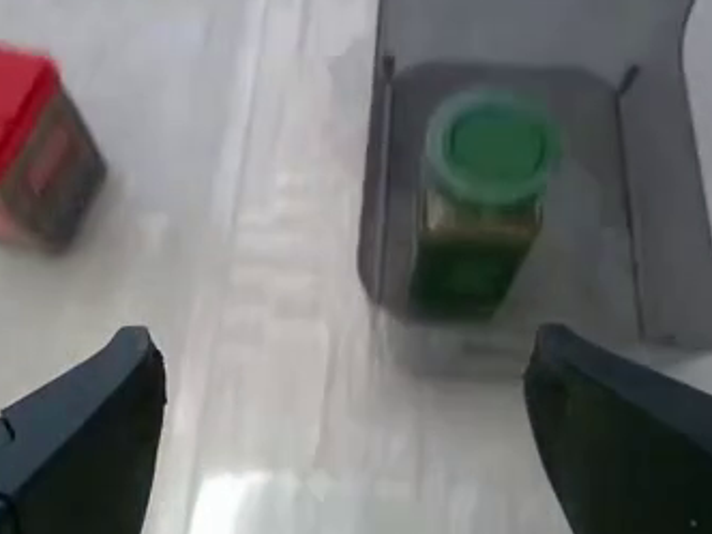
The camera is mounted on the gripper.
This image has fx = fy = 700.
Viewing this photo the right way up, on which side of the red-topped jar seen at (x=3, y=151) does the green-lidded jar seen at (x=490, y=164) appear: left or right?
a. right
b. left

a.

Where would you grab the green-lidded jar seen at (x=490, y=164), its right or left side, to pull it out toward the nearest side edge of the image?
a. right
b. left

a.

If this photo were flipped horizontally, which side would the red-topped jar seen at (x=3, y=151) be on, right or left?
a. right
b. left

a.

